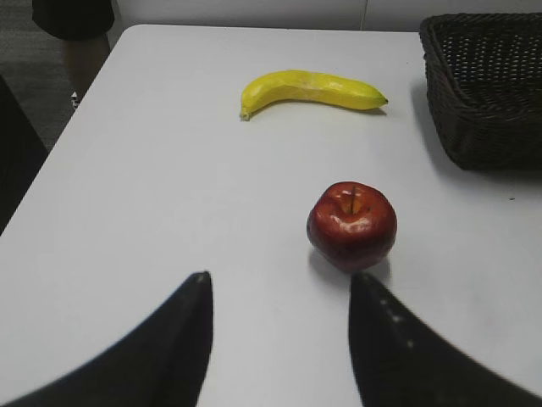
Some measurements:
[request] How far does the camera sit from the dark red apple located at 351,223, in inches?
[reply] 12.7
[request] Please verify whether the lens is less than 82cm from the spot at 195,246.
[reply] yep
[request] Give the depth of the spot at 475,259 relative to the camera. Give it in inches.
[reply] 14.8
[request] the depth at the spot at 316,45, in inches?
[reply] 24.0
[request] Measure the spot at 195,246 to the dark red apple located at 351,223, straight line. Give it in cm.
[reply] 15.1
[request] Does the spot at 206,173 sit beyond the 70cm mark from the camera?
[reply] nope
